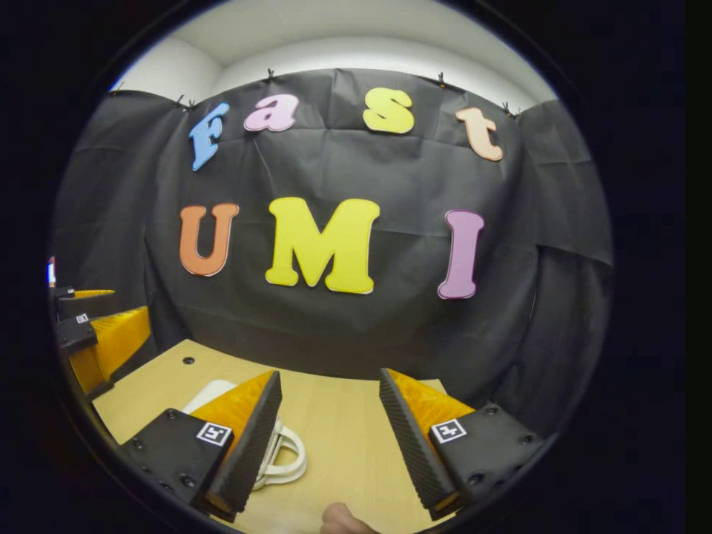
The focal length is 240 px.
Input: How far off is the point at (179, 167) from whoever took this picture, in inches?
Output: 32.4 in
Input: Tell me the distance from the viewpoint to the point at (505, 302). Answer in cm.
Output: 75.3 cm
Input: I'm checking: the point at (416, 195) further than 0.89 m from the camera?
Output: no
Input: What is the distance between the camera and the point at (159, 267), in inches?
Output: 31.9 in
